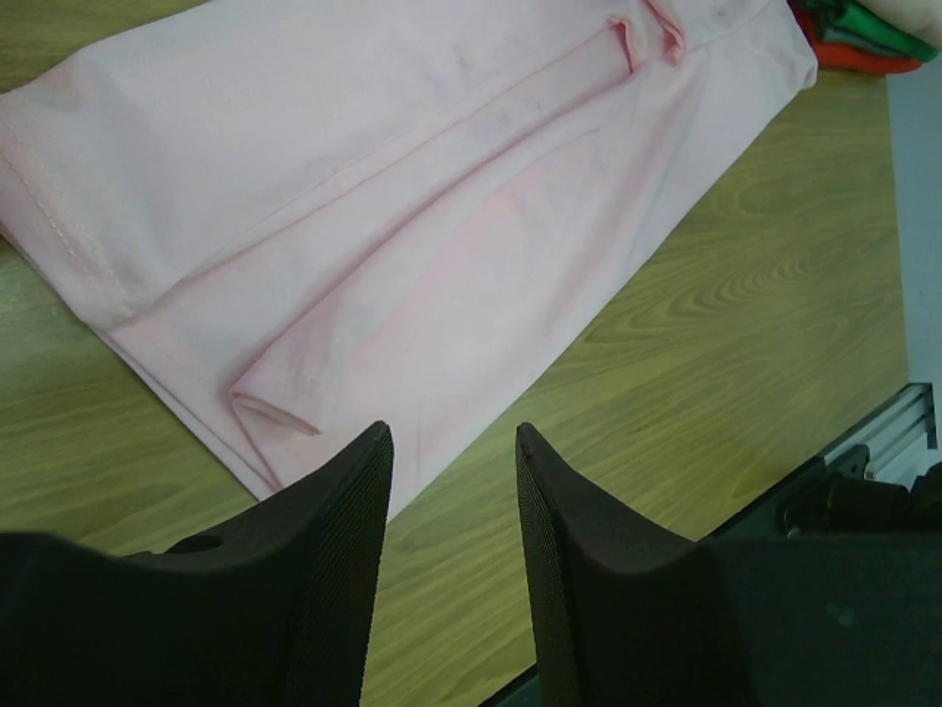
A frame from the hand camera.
- Report fingertip-to-pink cloth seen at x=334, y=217 range. (Unit: mm) Number only.
= 159
